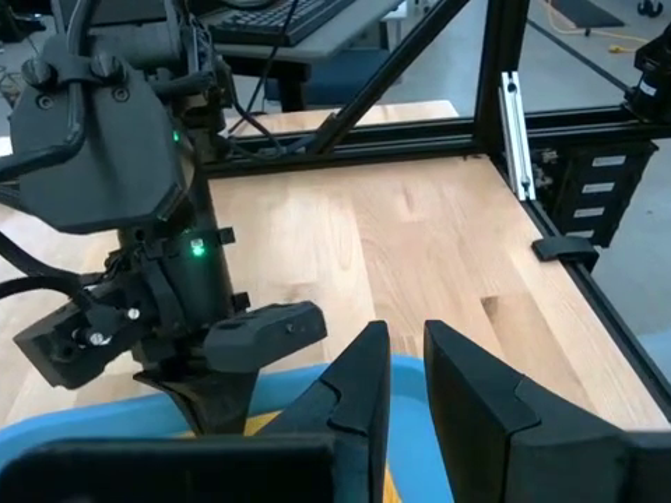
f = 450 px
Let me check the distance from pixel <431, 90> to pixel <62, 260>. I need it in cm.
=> 265.2 centimeters
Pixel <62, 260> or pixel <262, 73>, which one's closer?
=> Pixel <62, 260>
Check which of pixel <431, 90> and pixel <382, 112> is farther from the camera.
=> Pixel <431, 90>
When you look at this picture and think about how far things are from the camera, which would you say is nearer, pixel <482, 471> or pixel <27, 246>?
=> Pixel <482, 471>
